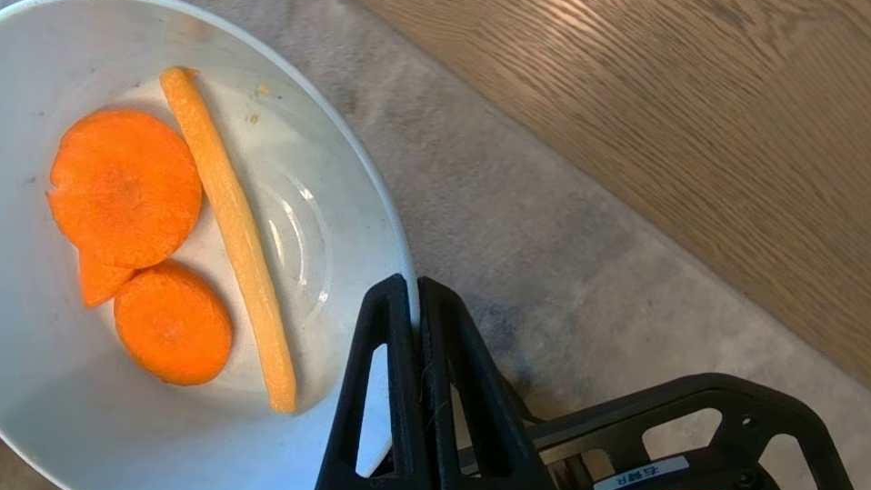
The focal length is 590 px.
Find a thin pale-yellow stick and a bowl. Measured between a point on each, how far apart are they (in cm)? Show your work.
Thin pale-yellow stick: pixel (199, 130), depth ≈ 13.7 cm
Bowl: pixel (178, 457), depth ≈ 15.6 cm
Gap in the image plane ≈ 8.2 cm
Depth gap = 15.6 - 13.7 = 1.9 cm
Straight-line distance = sqrt(gap in the image plane^2 + depth gap^2) = sqrt(8.2^2 + 1.9^2) = 8.4 cm
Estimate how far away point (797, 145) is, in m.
0.672
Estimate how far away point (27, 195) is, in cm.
14.5
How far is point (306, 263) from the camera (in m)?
0.151
